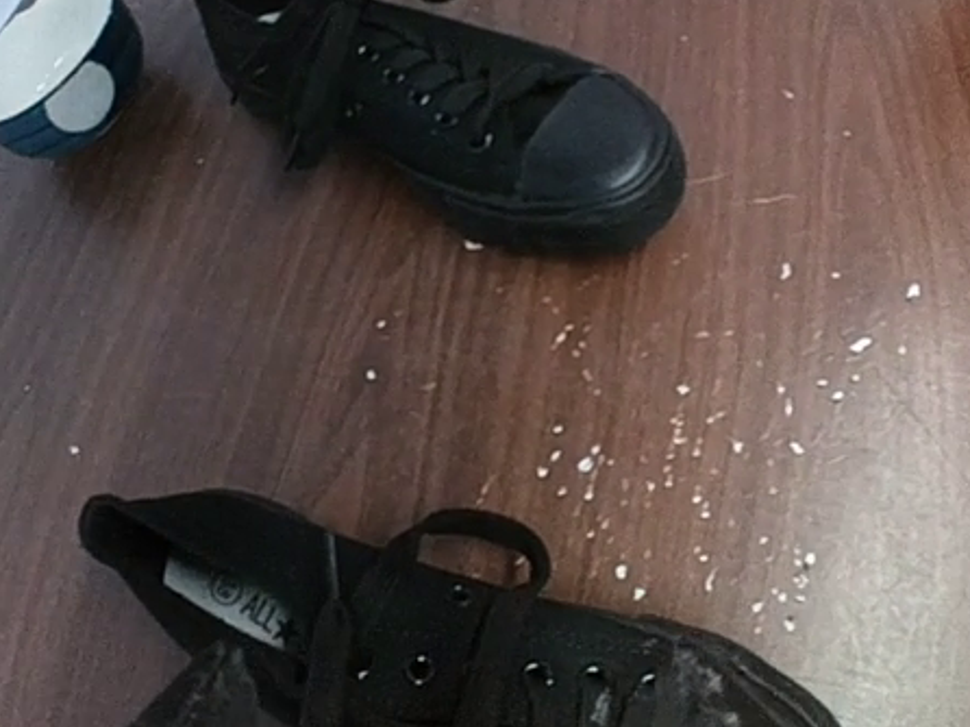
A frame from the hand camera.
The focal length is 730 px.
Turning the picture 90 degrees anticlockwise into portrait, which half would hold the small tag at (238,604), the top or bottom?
Bottom

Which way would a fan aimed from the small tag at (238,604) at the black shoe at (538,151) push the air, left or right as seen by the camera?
Right

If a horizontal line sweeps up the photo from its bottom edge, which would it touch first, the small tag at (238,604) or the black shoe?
The small tag

